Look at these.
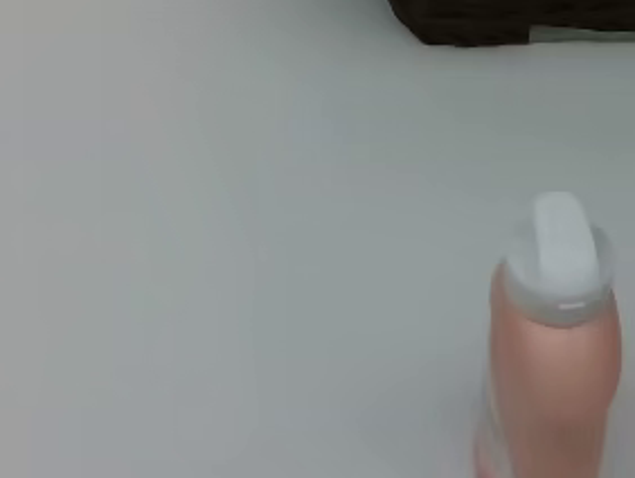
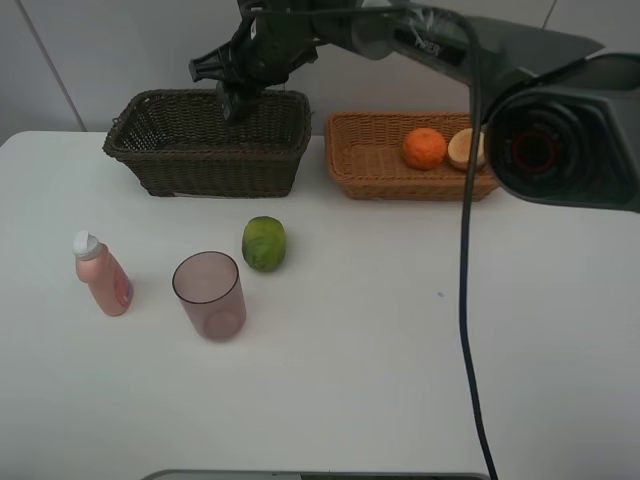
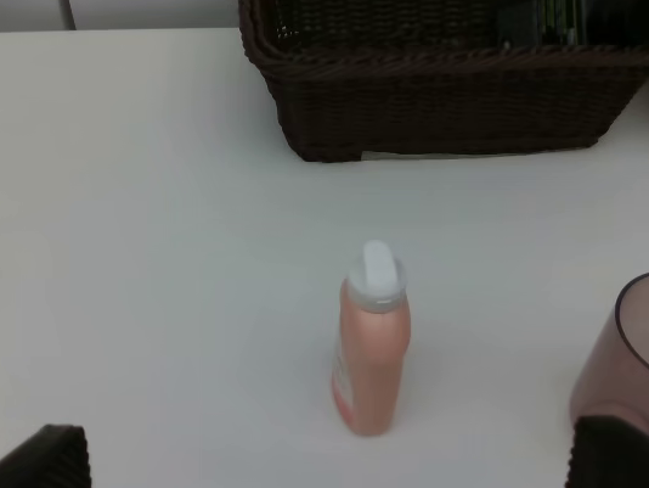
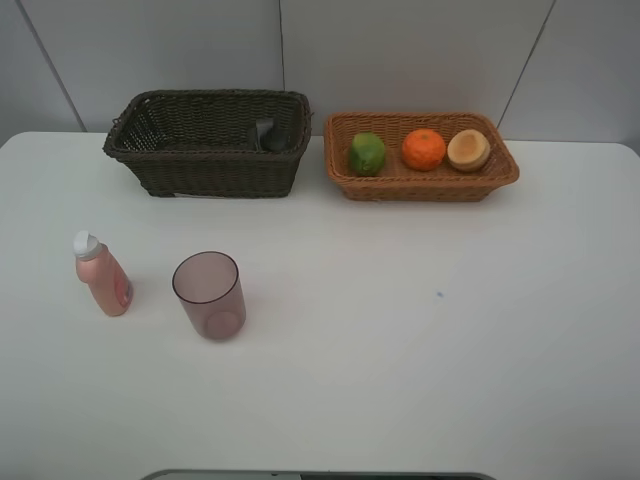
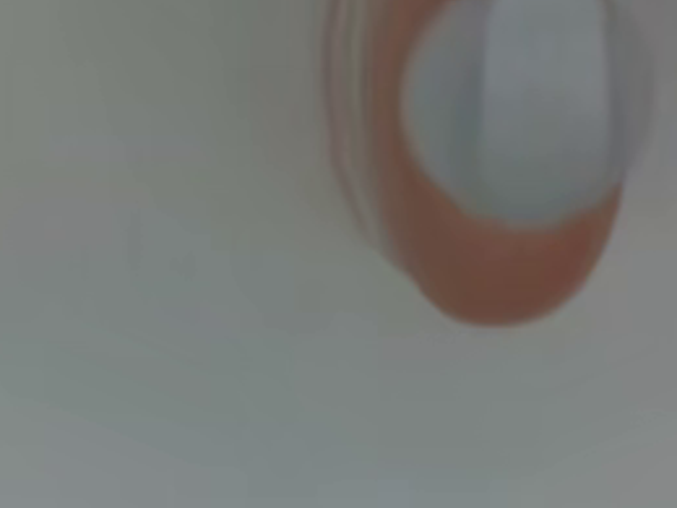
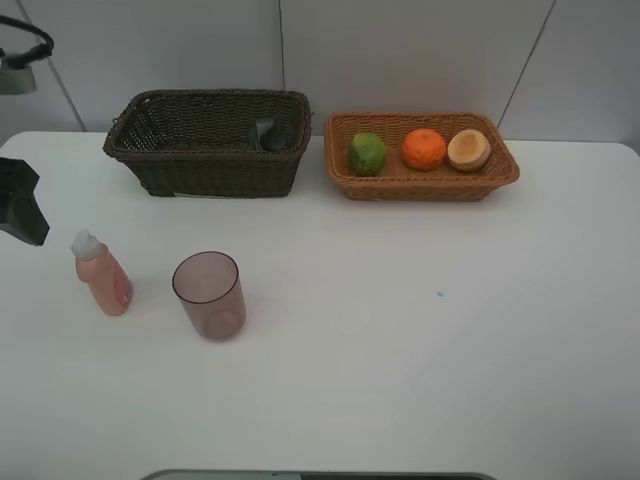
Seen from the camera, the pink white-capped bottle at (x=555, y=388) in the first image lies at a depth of 33.7 centimetres.
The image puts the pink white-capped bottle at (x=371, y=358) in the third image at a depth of 34.5 centimetres.
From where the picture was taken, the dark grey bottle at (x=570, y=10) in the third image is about 50.1 centimetres away.
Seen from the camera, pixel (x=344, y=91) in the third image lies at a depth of 47.2 centimetres.
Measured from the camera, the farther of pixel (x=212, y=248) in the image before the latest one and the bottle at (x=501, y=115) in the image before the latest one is pixel (x=212, y=248) in the image before the latest one.
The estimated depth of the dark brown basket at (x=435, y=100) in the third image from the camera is 48.8 centimetres.
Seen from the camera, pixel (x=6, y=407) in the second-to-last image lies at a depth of 28.4 centimetres.
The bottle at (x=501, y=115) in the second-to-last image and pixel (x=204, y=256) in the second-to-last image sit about 11.9 centimetres from each other.
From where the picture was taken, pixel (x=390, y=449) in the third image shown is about 39.7 centimetres away.
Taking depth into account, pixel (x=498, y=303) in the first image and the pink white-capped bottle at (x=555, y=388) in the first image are 2.6 centimetres apart.
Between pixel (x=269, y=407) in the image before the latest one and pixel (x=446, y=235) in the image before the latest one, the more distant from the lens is pixel (x=269, y=407) in the image before the latest one.
